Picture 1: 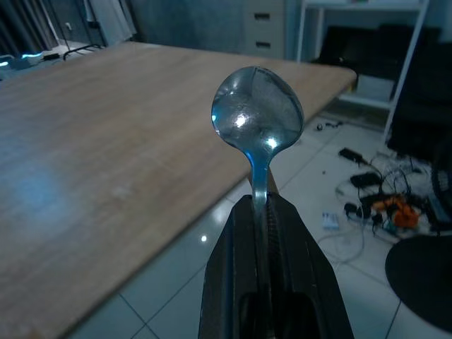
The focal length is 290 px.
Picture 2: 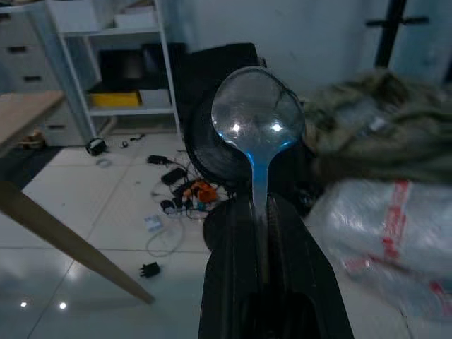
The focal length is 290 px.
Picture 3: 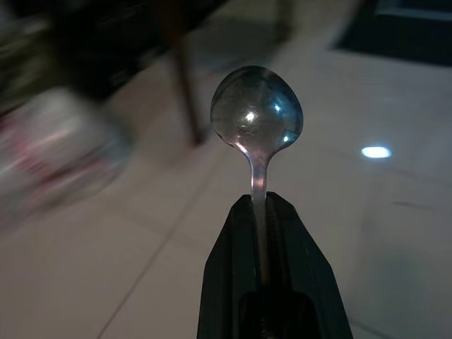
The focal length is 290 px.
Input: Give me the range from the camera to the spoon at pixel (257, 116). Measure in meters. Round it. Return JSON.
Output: {"value_m": 0.12}
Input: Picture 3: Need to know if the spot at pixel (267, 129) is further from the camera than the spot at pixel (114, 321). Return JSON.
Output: {"value": false}
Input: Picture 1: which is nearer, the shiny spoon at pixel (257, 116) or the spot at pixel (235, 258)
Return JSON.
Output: {"value": "spot at pixel (235, 258)"}
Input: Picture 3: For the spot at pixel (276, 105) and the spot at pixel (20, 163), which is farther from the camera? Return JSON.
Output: {"value": "spot at pixel (20, 163)"}
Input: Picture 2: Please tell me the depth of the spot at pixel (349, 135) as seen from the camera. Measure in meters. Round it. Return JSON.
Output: {"value_m": 0.87}
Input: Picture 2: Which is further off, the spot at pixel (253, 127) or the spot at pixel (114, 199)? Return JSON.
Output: {"value": "spot at pixel (114, 199)"}
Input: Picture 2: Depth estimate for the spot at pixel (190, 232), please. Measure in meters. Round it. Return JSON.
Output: {"value_m": 1.11}
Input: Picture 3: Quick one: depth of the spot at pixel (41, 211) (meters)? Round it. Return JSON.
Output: {"value_m": 0.98}
